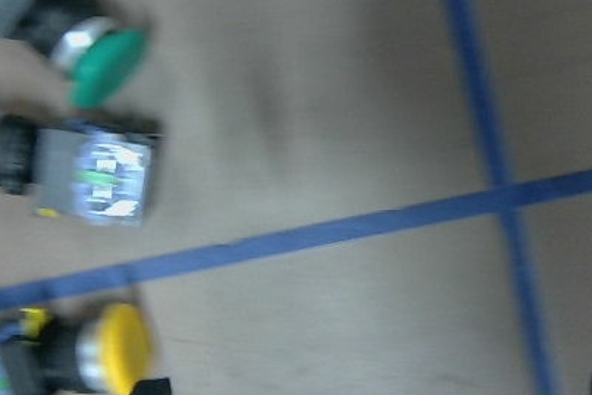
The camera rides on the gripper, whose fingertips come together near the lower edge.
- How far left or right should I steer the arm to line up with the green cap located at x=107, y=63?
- 9.1 cm left.
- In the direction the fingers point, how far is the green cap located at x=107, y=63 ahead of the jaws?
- Roughly 9.6 cm.
